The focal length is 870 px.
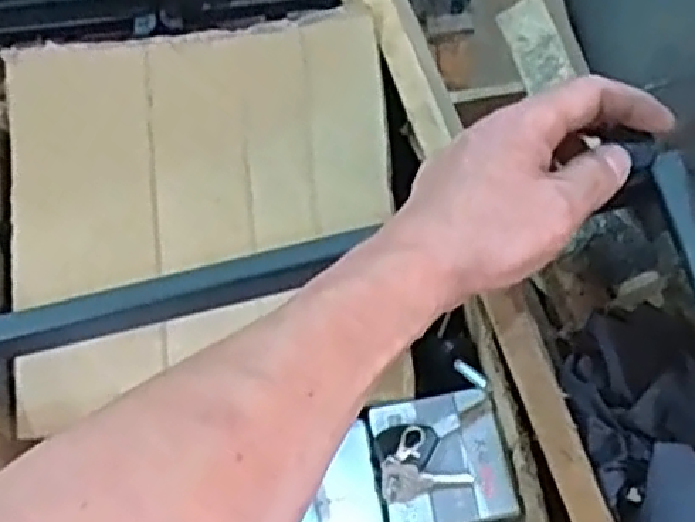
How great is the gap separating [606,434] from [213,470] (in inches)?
9.78

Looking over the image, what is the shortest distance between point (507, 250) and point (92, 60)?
13.40 inches

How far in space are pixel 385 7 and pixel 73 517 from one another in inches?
16.27

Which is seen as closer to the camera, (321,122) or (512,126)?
(512,126)

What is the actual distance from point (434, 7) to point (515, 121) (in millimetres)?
1050

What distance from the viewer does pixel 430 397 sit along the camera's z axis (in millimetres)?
545

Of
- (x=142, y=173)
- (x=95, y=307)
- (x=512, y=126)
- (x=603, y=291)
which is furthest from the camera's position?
(x=142, y=173)

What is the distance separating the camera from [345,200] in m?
0.571

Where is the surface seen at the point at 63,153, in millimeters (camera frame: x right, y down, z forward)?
(-184, -69, 592)

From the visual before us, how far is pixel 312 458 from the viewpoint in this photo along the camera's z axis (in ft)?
1.154

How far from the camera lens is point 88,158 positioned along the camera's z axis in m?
0.596

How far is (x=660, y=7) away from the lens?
54.8 cm

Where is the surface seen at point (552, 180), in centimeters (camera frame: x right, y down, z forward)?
(9.6, -3.7, 40.9)

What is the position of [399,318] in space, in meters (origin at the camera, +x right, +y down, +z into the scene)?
(0.023, 0.026, 0.386)

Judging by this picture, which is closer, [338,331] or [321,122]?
[338,331]

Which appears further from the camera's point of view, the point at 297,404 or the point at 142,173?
the point at 142,173

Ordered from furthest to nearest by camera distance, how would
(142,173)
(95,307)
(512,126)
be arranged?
(142,173) > (95,307) > (512,126)

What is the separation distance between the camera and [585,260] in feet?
1.755

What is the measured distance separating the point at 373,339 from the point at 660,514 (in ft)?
0.615

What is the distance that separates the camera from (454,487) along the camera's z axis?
1.705 ft

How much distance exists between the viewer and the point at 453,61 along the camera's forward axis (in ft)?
4.815

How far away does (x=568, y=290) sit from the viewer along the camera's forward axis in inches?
21.39

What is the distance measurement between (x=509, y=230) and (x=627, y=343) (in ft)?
0.488
